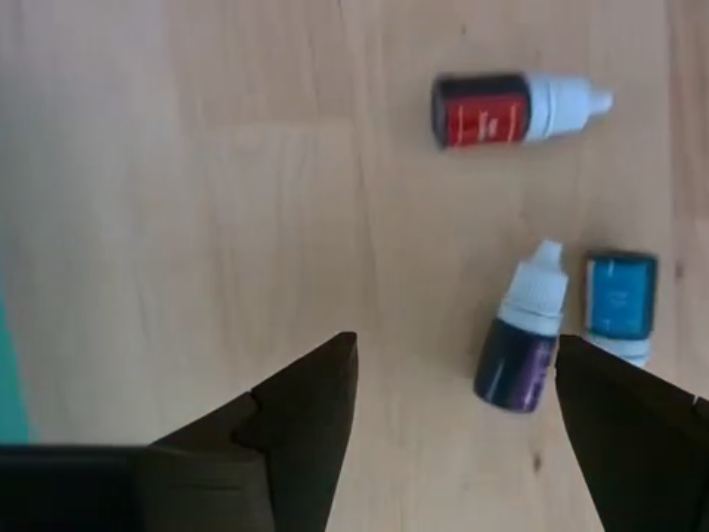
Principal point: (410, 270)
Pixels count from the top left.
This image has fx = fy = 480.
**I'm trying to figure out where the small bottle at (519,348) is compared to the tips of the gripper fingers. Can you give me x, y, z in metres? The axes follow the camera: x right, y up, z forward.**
[0.021, -0.003, 0.027]

